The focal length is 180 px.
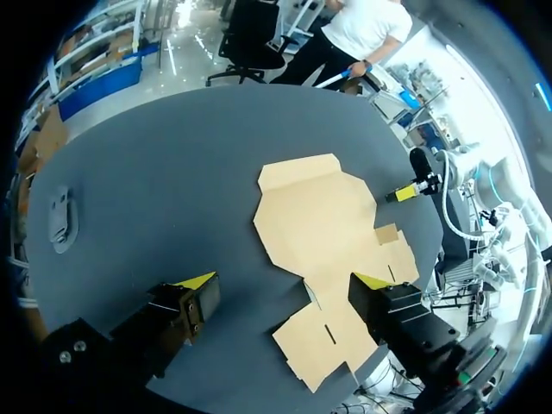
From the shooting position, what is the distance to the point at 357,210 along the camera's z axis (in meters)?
0.342

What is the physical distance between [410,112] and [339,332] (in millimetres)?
4192

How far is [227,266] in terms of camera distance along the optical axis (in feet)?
0.712

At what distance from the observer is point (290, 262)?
251 millimetres

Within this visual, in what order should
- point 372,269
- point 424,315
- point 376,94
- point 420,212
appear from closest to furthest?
point 424,315 → point 372,269 → point 420,212 → point 376,94

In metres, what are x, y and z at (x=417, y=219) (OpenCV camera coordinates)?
(0.410, 0.019, 0.451)

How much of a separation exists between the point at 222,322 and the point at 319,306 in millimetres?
142

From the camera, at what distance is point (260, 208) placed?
26.2cm

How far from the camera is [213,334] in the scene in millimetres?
178

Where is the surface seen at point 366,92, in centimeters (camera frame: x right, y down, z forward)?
(96.4, -141.9, 162.6)

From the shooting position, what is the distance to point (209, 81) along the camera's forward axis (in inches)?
49.14

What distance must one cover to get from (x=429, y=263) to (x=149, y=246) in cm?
67.8

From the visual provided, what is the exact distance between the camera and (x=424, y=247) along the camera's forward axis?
42.8cm

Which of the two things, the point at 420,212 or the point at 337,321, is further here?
the point at 420,212

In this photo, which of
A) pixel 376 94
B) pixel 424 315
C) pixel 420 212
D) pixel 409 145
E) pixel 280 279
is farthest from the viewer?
pixel 409 145

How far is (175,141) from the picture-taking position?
242mm

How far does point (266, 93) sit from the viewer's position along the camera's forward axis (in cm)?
36.7

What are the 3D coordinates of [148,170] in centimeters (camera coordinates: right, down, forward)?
(-20.2, -6.4, 21.1)

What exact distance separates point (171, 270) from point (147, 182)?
0.131 metres

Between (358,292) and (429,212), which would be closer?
(358,292)

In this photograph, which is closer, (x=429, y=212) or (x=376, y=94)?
(x=429, y=212)

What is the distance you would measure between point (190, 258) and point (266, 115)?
0.307 meters

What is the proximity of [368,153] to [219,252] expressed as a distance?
1.457 feet
